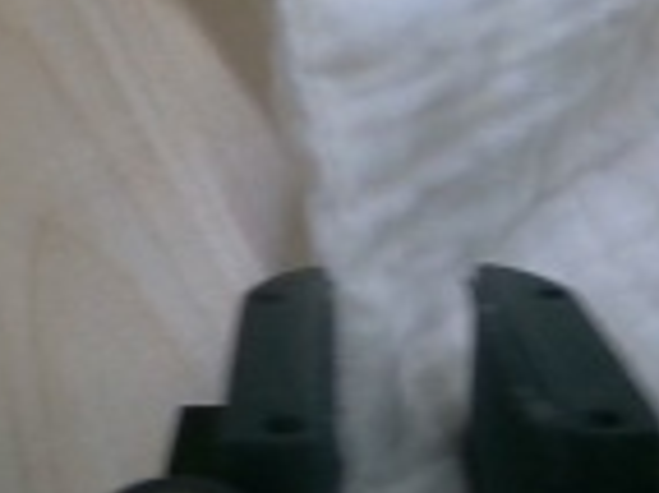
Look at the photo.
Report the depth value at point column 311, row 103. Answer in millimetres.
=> The camera is 111 millimetres from point column 311, row 103.
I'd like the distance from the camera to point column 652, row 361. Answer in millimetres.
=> Its depth is about 98 millimetres.
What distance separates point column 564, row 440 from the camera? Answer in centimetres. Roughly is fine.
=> Approximately 7 centimetres.
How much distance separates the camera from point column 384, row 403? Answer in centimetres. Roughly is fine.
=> Maybe 9 centimetres.
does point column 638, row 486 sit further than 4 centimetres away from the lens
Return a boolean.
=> True
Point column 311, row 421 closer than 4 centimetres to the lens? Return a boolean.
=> False
